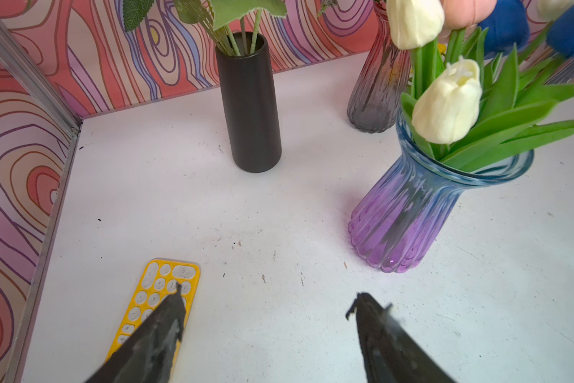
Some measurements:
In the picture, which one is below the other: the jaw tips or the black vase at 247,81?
The jaw tips
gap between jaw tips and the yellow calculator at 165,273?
About 32.0 centimetres
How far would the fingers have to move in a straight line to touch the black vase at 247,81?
About 28.4 centimetres
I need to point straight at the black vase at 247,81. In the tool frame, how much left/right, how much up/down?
2.6 centimetres to the left, 4.2 centimetres up
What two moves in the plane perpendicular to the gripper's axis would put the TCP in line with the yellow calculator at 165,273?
15.1 centimetres to the left, 20.3 centimetres down
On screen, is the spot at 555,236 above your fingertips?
Yes
